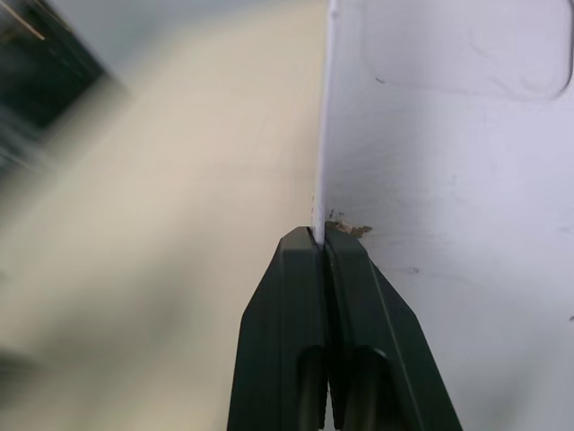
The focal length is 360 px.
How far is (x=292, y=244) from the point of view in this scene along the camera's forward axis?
0.080 m

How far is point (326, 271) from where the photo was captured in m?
0.074

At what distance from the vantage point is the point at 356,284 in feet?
0.224

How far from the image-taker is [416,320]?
0.213 feet

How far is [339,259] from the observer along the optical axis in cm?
7.3

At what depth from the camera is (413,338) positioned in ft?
0.205

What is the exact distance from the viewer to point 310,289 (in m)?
0.067

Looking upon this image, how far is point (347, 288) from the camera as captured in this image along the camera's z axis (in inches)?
2.65
